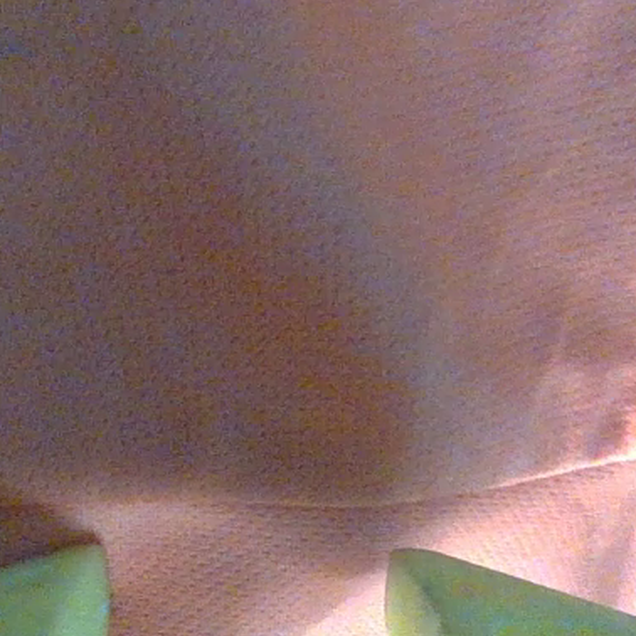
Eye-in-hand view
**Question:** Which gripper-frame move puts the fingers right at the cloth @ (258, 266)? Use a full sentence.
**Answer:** The three-part move needed to put the fingertips on the cloth @ (258, 266) is 0.1 centimetres right, 4.0 centimetres up and 2.1 centimetres forward.

